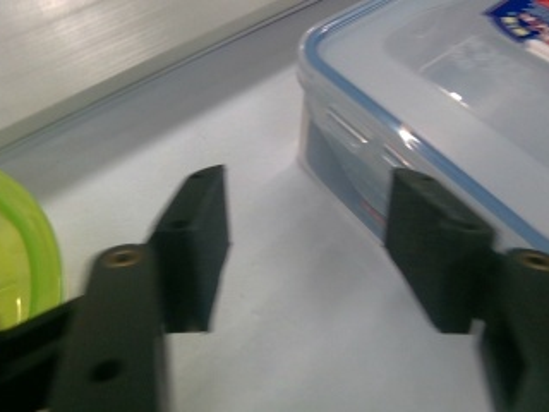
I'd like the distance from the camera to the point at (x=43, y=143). 0.193m from the camera.
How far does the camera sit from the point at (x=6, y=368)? About 0.064m from the camera.
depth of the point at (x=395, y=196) That's 0.098m.
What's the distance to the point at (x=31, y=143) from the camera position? The depth is 0.193m.
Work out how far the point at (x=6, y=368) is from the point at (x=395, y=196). It's about 0.090m.
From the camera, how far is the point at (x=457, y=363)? I'd estimate 0.146m.
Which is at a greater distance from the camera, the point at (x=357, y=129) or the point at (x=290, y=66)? That's the point at (x=290, y=66).
